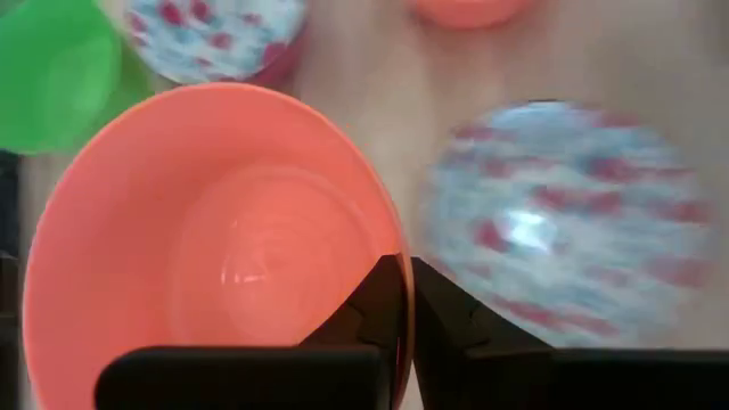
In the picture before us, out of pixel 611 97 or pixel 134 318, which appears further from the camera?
pixel 611 97

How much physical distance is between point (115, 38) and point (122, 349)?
8.87 inches

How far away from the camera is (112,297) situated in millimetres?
127

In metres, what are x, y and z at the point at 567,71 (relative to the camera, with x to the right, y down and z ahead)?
(0.131, -0.088, 0.235)

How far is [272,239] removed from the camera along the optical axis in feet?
0.45

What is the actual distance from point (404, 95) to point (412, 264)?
0.18 m

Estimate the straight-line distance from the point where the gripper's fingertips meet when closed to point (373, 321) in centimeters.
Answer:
4.4

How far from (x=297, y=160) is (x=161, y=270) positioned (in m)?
0.07

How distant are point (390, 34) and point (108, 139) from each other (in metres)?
0.20

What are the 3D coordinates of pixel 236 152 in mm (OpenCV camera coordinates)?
(-44, -19, 127)

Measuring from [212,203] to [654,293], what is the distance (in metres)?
0.24

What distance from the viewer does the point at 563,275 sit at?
0.717 feet

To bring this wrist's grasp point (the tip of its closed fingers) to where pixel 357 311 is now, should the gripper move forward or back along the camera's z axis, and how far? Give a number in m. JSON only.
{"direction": "back", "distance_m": 0.038}

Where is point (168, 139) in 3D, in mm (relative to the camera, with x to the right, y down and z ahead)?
(-63, -22, 118)

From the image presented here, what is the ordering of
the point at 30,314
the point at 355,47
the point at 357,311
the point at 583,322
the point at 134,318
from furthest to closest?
1. the point at 355,47
2. the point at 583,322
3. the point at 134,318
4. the point at 30,314
5. the point at 357,311

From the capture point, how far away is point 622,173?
221 mm

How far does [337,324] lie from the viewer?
0.217ft

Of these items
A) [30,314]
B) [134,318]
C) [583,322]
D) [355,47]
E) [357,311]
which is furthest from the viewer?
[355,47]

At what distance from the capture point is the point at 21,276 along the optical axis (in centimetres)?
27.5

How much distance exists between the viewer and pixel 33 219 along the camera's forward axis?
28.4cm

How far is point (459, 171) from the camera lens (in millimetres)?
237

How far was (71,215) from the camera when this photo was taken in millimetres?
115

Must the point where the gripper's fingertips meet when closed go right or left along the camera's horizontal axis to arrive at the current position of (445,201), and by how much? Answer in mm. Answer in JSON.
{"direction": "right", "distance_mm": 41}

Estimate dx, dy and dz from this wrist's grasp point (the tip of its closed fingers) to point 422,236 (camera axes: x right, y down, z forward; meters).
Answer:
(0.026, 0.000, 0.126)

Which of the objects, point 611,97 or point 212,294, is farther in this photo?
point 611,97

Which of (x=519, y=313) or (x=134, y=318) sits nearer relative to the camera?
(x=134, y=318)

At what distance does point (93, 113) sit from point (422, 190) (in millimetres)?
224
